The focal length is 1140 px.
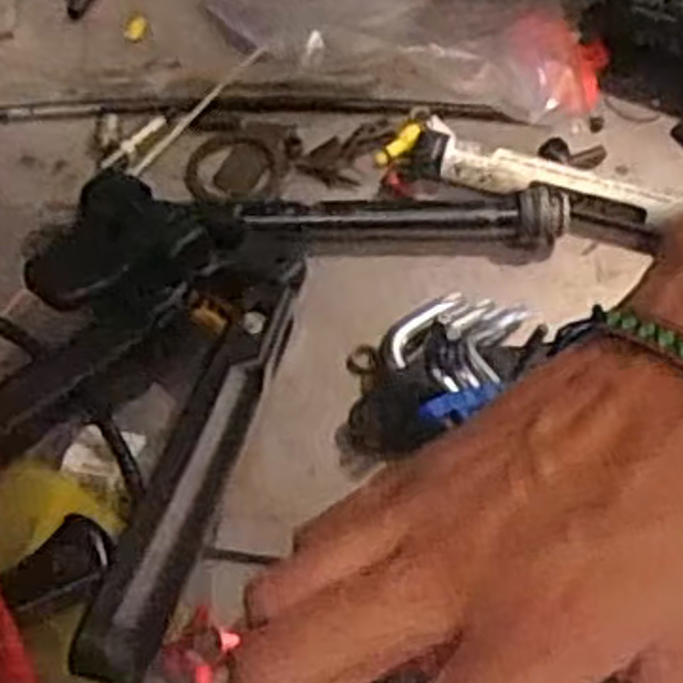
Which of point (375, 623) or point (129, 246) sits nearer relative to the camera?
point (375, 623)

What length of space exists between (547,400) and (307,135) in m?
0.179

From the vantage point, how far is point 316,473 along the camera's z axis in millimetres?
353

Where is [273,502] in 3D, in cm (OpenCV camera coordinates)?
(-2.0, 4.9, 34.9)

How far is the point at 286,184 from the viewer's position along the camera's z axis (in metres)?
0.410

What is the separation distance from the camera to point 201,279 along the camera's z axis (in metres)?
0.355

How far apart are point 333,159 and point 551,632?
220 mm

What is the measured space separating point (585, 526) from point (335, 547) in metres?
0.063

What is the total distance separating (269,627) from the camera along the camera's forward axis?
270 millimetres

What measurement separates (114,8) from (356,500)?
0.251 m

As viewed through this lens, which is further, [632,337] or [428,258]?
[428,258]

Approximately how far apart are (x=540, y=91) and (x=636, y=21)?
2.35 inches

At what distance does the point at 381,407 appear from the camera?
0.353m

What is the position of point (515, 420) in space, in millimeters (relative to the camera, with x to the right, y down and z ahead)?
(44, 20, 287)

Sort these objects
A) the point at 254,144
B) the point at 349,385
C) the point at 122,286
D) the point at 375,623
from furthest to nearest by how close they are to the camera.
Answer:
the point at 254,144, the point at 349,385, the point at 122,286, the point at 375,623

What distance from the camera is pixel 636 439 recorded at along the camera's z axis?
0.265 m

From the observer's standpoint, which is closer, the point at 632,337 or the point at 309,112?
the point at 632,337

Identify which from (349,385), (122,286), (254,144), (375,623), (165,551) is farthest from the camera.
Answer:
(254,144)

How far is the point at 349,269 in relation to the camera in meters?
0.398

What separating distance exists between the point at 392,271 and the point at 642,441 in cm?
15.2

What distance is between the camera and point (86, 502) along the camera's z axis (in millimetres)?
331

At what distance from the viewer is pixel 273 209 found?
392 mm

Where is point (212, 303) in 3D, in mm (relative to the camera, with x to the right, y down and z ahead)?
(-40, -12, 356)
